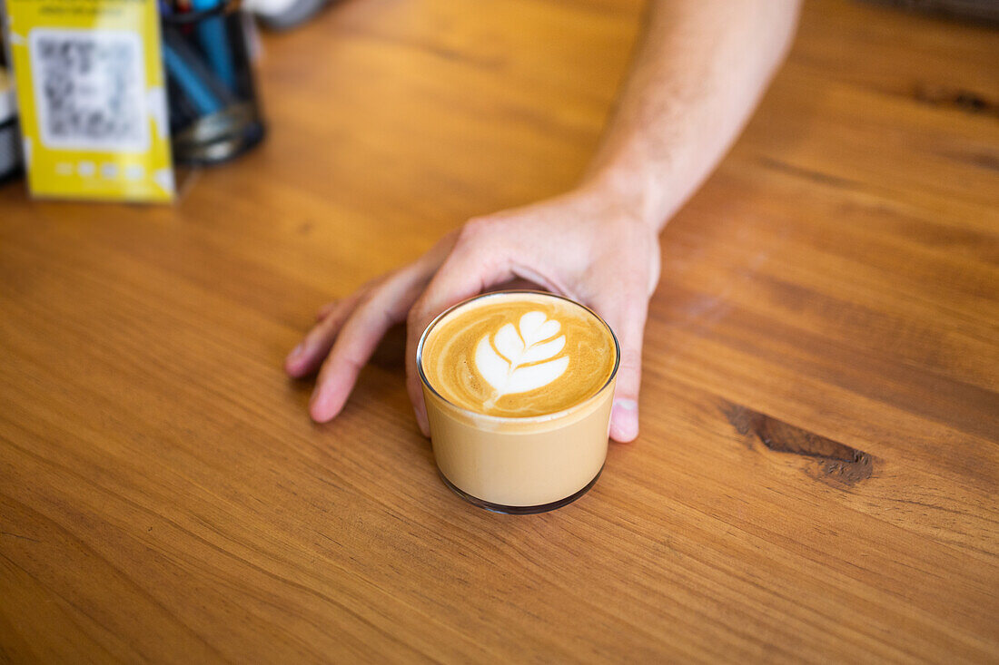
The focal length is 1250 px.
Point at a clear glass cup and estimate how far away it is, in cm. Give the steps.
Position in the image: (519, 443)
Edges: (430, 433), (607, 448)
Size in pixels = sqrt((607 - 430)**2 + (448 - 433)**2) = 178 px
True size ~ 7.3 cm
Depth = focal length * true size / size in pixels = 1250 * 7.3 / 178 = 51.3 cm
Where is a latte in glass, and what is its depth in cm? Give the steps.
Position in the image: (519, 397)
Edges: (512, 291), (525, 512)
Size in pixels = sqrt((525 - 512)**2 + (512 - 291)**2) = 221 px
True size ~ 9.3 cm
Depth = focal length * true size / size in pixels = 1250 * 9.3 / 221 = 52.6 cm
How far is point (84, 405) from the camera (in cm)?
59.5
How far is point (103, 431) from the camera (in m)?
0.581
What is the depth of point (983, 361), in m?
0.610
